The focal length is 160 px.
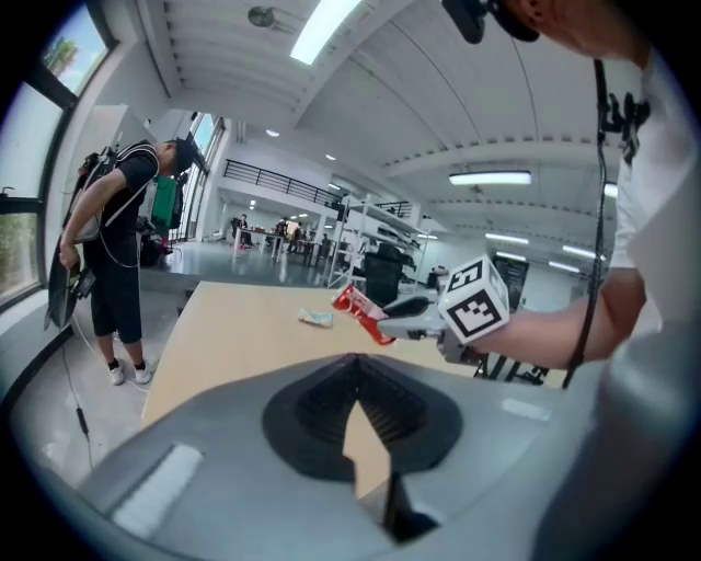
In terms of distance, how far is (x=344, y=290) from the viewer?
0.990 ft

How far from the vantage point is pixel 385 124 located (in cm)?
171.7

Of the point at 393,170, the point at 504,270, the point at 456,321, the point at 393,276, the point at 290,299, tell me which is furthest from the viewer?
the point at 504,270

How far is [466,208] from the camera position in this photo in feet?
10.489

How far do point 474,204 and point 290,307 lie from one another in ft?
13.499

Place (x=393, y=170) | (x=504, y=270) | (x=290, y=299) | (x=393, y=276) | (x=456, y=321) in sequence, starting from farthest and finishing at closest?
1. (x=504, y=270)
2. (x=393, y=170)
3. (x=393, y=276)
4. (x=290, y=299)
5. (x=456, y=321)

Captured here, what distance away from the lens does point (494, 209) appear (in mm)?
2681

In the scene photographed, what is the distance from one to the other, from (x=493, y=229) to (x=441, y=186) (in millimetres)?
2666

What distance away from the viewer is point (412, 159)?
2309 mm

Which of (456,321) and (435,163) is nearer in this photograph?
(456,321)

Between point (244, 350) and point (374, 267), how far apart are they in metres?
1.322

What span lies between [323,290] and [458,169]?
9.342ft

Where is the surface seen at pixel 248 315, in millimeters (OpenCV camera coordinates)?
(-408, 176, 579)

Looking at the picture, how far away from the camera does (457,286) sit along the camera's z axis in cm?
19.2

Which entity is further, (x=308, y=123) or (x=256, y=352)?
(x=308, y=123)

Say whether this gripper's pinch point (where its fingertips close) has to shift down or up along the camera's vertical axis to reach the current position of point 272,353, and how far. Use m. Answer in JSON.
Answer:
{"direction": "down", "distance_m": 0.188}

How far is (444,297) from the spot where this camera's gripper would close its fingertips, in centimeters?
14.4

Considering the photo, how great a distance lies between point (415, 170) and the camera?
2.325 m

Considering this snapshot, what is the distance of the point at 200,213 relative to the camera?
4.150 metres

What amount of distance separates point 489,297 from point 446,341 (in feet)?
0.309

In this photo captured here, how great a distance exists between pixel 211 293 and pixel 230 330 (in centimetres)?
33.1

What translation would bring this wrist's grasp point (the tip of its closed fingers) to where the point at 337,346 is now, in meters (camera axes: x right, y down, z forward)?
(-0.054, 0.210, 0.428)

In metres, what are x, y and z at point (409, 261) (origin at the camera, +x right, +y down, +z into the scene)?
(1.208, -0.197, 3.333)

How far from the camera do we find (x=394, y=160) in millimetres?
2542

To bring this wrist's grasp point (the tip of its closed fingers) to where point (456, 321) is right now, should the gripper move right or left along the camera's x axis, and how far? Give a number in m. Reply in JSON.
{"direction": "right", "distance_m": 0.123}

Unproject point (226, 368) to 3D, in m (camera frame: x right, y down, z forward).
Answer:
(-0.306, 0.241, 0.312)

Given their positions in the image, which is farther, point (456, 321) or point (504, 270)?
point (504, 270)
